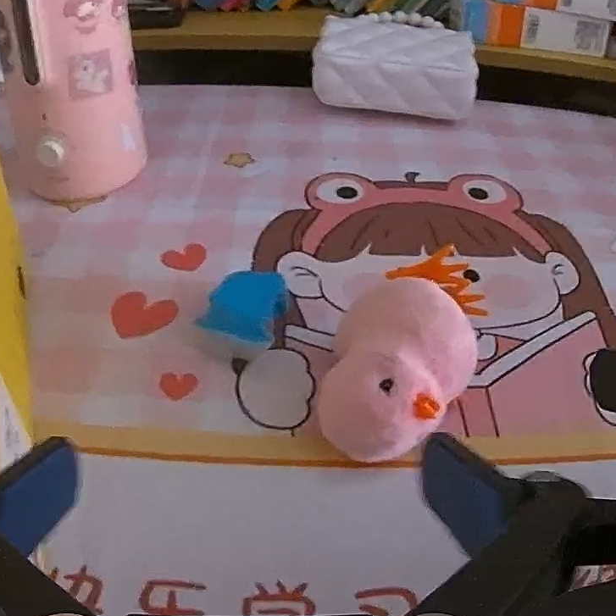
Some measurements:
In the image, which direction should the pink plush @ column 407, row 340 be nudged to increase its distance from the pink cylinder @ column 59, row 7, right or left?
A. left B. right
B. right

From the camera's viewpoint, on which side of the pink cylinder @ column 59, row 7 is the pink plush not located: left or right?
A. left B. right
A. left

